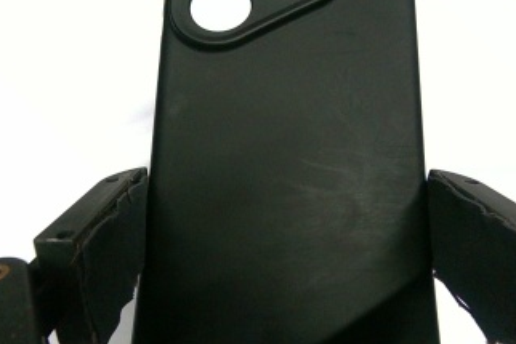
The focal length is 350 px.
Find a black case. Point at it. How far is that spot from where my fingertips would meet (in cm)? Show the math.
Where the fingertips would meet: at (282, 201), depth ≈ 11.4 cm
Black case: at (287, 276), depth ≈ 9.2 cm
Ahead = object depth - fingertip depth = 9.2 - 11.4 = -2.2 cm
Right of the fingertips ≈ -0.1 cm
Down from the fingertips ≈ 1.8 cm
Total distance = √(ahead² + right² + down²) = √((-2.2)² + (-0.1)² + 1.8²) = 2.8 cm
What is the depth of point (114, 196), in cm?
8.3
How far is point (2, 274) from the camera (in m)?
0.062
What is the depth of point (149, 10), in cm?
27.5
